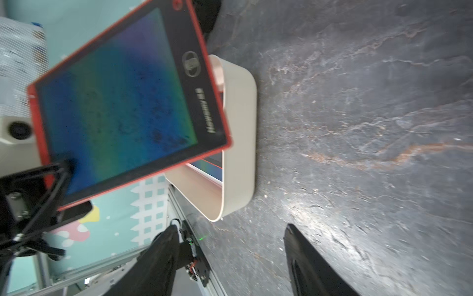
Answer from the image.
Compute the distance along the gripper's forward axis from the finger tips to the tablet @ x=127, y=112. Measure in centimeters. Use a full sentence. Answer: Moving straight along its axis, the tool tip reaches the level of the tablet @ x=127, y=112 after 9.0 cm.
Does the hand have to go higher or lower in its camera image to point at the tablet @ x=127, y=112? Use a full sentence. Answer: To face the tablet @ x=127, y=112 head-on, the arm should shift in its camera frame up.
distance left right from fingers to the tablet @ x=127, y=112, in centimeters? Use a full sentence. Answer: To line the gripper up with the tablet @ x=127, y=112, it needs to move 10.2 cm left.
